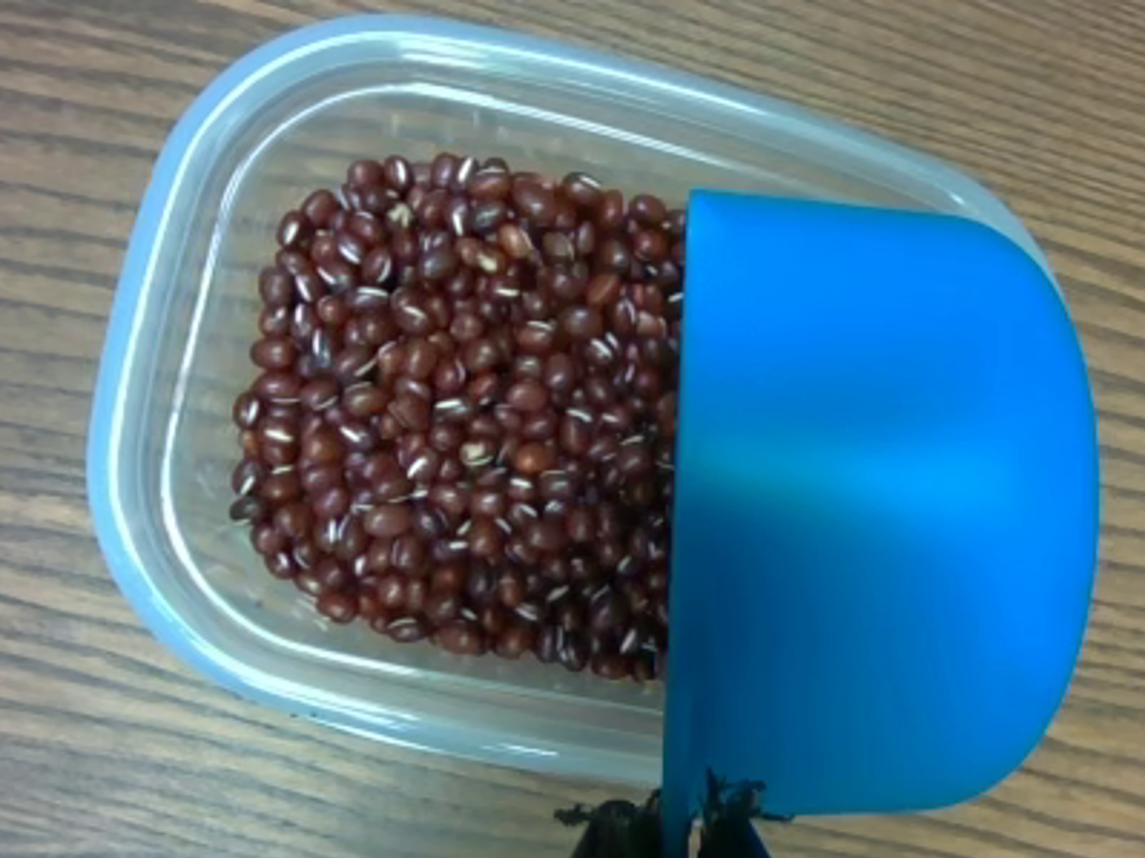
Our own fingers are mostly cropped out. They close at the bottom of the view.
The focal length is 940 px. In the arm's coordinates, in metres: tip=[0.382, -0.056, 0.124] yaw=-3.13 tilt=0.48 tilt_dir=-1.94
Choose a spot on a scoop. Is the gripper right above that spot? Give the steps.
Scoop: pixel (876, 517)
Spot straight below the gripper: (623, 725)
Gap right in the picture ≈ 0.027 m
Gap up in the picture ≈ 0.035 m
Picture right, in the arm's axes = (cos(yaw), sin(yaw)) = (cos(-3.13), sin(-3.13)) = (-1.000, -0.012)
Picture up, in the arm's axes = (-sin(yaw), cos(yaw)) = (0.012, -1.000)
Move = gap right · picture right + gap up · picture up = 0.027 · (-1.000, -0.012) + 0.035 · (0.012, -1.000) = (-0.027, -0.035) m
New position = tip + move = (0.382, -0.056) + (-0.027, -0.035) = (0.355, -0.091) m
Distance to move = √((-0.027)² + (-0.035)²) = 0.044 m
Lined up (within 0.02 m)? 0.044 ≥ 0.02, so no
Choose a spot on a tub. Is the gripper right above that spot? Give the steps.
Tub: pixel (144, 489)
Spot straight below the gripper: (623, 725)
Gap right in the picture ≈ -0.074 m
Gap up in the picture ≈ 0.039 m
Picture right, in the arm's axes = (cos(yaw), sin(yaw)) = (cos(-3.13), sin(-3.13)) = (-1.000, -0.012)
Picture up, in the arm's axes = (-sin(yaw), cos(yaw)) = (0.012, -1.000)
Move = gap right · picture right + gap up · picture up = -0.074 · (-1.000, -0.012) + 0.039 · (0.012, -1.000) = (0.074, -0.038) m
New position = tip + move = (0.382, -0.056) + (0.074, -0.038) = (0.456, -0.094) m
Distance to move = √(0.074² + (-0.038)²) = 0.083 m
Lined up (within 0.02 m)? 0.083 ≥ 0.02, so no
